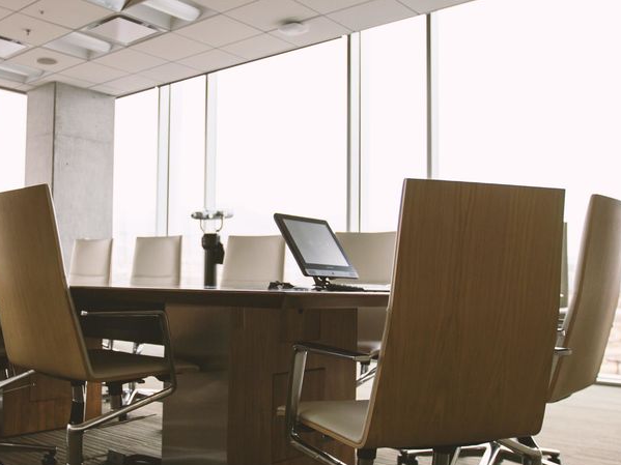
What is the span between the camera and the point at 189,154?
8.59 metres

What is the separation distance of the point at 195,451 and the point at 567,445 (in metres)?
2.33

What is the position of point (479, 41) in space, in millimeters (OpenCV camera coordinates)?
(1521, -1790, 6779)

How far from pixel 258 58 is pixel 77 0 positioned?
8.00 feet

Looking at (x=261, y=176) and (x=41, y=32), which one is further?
(x=261, y=176)

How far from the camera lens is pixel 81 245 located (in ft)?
16.9

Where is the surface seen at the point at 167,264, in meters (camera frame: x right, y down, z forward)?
(-1.06, 0.23, 4.71)

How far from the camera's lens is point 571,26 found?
655 centimetres

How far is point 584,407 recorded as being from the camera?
5061 millimetres

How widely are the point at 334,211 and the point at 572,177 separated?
7.33ft

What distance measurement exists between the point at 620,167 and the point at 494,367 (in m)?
5.21

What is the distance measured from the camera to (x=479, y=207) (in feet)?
4.88

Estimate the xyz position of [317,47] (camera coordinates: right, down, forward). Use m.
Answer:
(0.02, -2.05, 7.61)

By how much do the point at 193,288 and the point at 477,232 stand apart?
108cm

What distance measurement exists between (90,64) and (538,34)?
4.83m

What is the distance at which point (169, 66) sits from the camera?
8023 millimetres

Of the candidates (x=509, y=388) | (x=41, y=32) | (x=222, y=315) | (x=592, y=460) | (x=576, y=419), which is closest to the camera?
(x=509, y=388)

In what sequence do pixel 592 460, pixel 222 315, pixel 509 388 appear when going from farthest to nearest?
1. pixel 592 460
2. pixel 222 315
3. pixel 509 388

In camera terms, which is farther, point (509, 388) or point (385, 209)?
point (385, 209)

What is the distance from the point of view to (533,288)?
1.57m

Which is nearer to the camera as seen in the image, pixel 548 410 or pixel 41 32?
pixel 548 410

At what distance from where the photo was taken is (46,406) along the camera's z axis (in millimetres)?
3461

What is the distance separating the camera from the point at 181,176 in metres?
8.66
